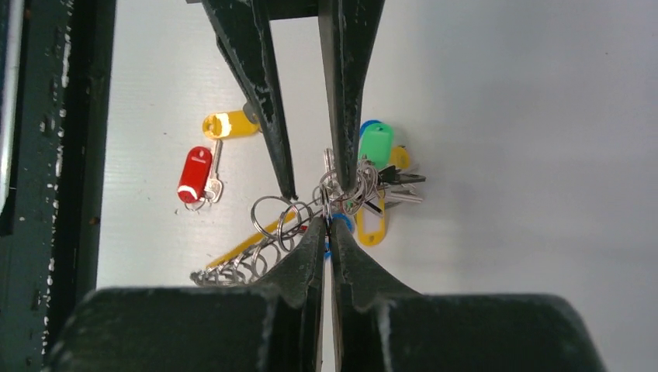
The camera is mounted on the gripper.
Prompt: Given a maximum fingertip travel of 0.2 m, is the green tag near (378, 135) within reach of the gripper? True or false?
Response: True

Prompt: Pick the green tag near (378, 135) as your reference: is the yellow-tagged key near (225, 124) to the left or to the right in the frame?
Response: Left

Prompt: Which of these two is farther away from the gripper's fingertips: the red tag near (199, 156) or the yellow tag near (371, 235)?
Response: The red tag

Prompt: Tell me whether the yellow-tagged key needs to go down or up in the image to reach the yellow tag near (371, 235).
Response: Down

